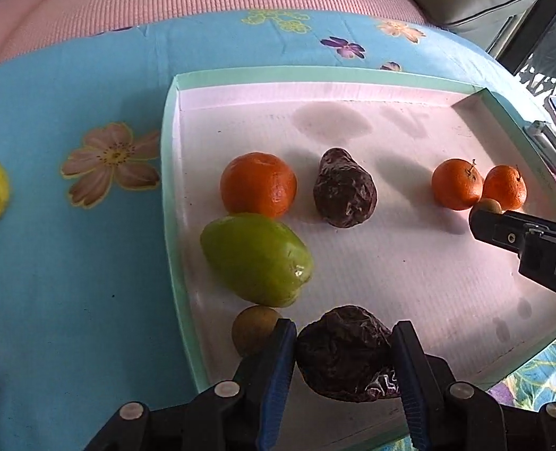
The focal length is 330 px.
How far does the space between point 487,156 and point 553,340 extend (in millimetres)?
175

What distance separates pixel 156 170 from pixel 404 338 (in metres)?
0.17

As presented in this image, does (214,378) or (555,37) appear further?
(555,37)

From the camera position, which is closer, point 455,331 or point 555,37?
point 455,331

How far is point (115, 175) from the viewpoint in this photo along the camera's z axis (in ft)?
0.61

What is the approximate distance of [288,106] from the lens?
231 mm

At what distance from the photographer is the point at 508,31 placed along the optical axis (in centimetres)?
50.4

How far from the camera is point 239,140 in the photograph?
0.679ft

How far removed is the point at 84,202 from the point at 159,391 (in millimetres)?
118

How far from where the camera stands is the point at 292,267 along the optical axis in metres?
0.13

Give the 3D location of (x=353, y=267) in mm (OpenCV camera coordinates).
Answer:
(40, 22, 170)

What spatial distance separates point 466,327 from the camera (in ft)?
0.52

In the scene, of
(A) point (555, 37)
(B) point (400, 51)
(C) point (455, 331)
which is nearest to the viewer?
(C) point (455, 331)

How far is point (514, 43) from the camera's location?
0.73m

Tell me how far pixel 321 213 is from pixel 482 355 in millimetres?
126

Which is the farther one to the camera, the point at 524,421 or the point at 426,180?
the point at 426,180

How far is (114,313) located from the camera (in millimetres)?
143

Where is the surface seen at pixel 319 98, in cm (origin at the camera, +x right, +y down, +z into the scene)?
(3.0, -9.9, 23.9)

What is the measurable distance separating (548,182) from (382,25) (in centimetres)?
29.0

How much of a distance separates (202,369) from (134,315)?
0.166ft

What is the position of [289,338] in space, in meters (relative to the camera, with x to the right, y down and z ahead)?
(0.003, 0.039, 0.107)

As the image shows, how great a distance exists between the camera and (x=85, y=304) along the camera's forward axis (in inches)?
5.62

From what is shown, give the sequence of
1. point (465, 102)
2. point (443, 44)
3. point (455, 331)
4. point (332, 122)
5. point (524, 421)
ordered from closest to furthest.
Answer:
point (524, 421), point (455, 331), point (332, 122), point (465, 102), point (443, 44)
